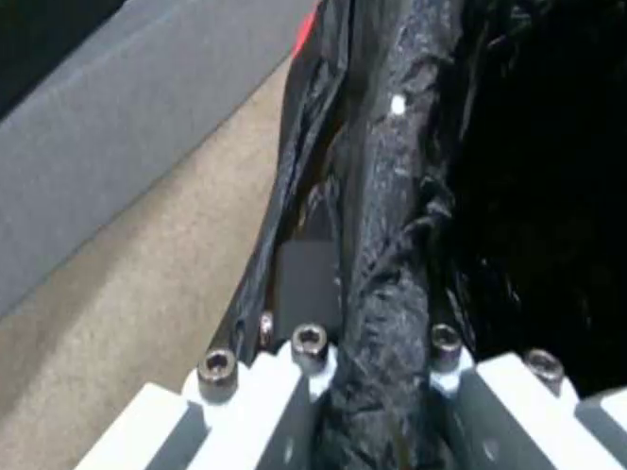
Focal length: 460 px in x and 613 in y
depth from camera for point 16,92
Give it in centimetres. Somewhere near 42.3 cm.
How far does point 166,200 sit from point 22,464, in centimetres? 28.7 cm
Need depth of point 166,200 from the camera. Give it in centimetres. Somewhere near 62.6 cm.
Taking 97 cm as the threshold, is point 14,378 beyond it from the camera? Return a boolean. false
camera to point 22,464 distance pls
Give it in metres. I'd estimate 0.448 m.
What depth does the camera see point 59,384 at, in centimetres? 49.0 cm or so.
